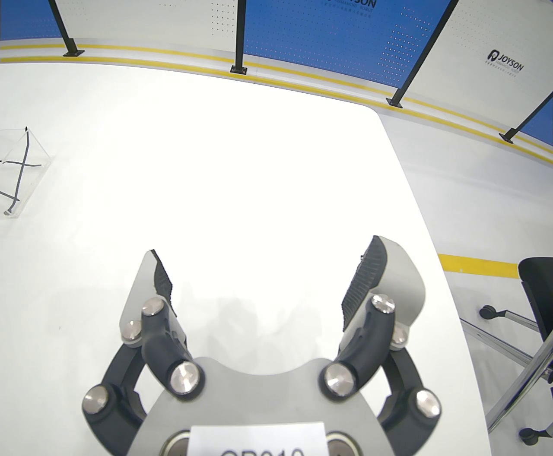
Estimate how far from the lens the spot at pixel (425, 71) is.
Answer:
about 1.761 m
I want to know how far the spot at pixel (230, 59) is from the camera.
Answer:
about 1.852 m
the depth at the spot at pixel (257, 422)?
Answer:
about 0.050 m
